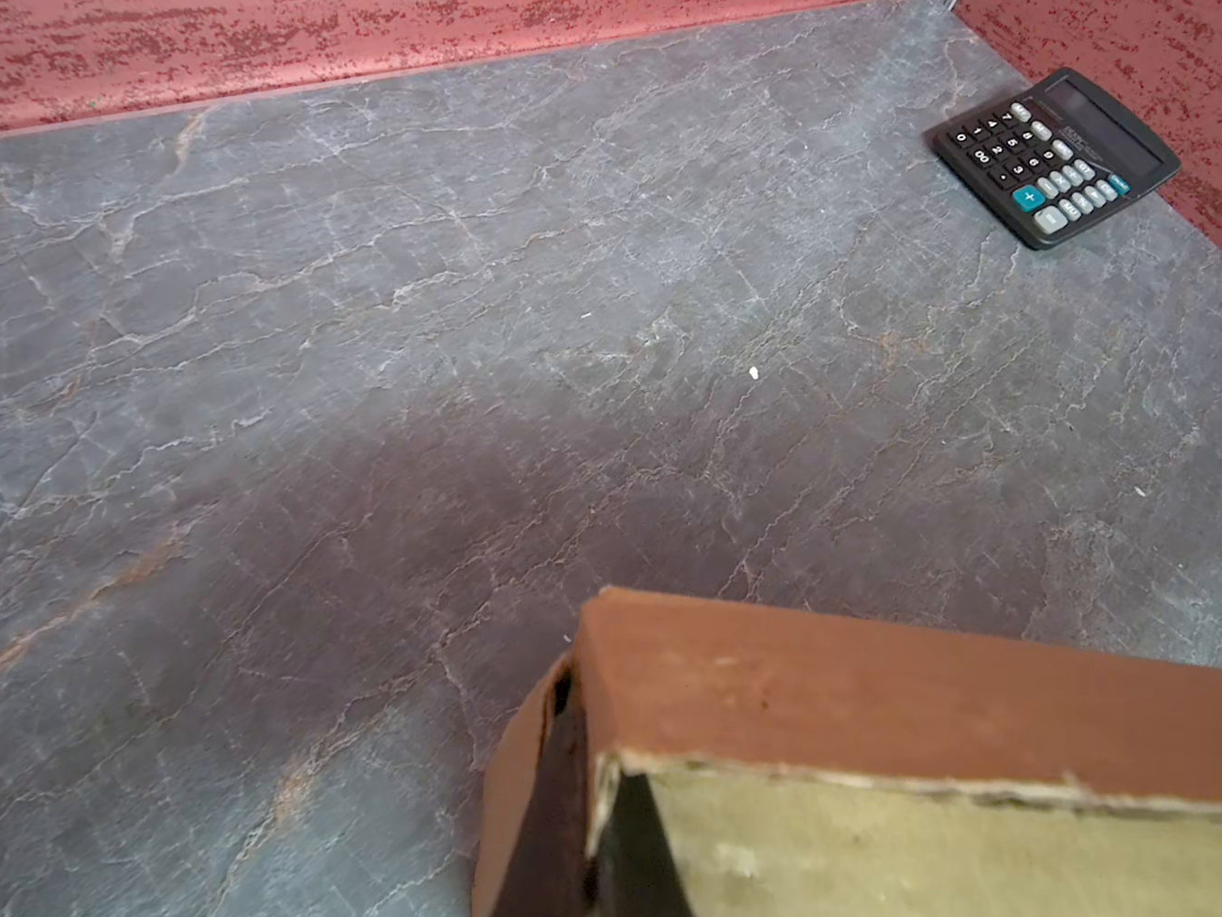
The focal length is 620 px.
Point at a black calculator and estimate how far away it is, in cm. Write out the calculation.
Pixel: (1051, 155)
Edge pixels: (1019, 94), (1098, 222)
Size in pixels = √((1098 - 1019)² + (222 - 94)²) = 150 px
Actual size ≈ 12.0 cm
Depth = focal length × actual size / size in pixels = 620 × 12.0 / 150 = 49.6 cm
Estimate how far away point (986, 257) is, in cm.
43.4
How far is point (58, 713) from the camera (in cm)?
21.4
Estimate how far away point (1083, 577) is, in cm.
32.0
